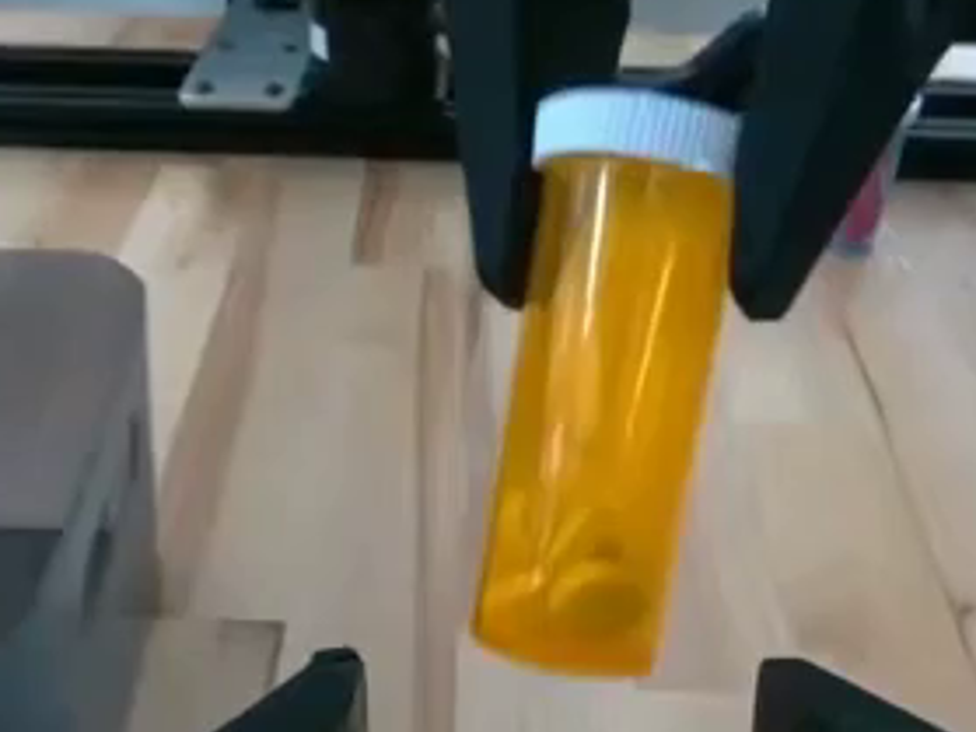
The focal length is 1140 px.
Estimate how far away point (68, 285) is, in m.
0.267
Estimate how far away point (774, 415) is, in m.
0.365
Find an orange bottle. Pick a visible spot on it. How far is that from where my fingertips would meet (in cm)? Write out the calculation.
Where the fingertips would meet: pixel (570, 702), depth ≈ 11.0 cm
Orange bottle: pixel (631, 145), depth ≈ 11.5 cm
Forward = object depth - fingertip depth = 11.5 - 11.0 = 0.5 cm
Right of the fingertips ≈ 0.7 cm
Down from the fingertips ≈ -5.5 cm
Straight-line distance = sqrt(forward^2 + right^2 + down^2) = sqrt(0.5^2 + 0.7^2 + (-5.5)^2) = 5.6 cm
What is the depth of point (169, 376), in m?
0.369
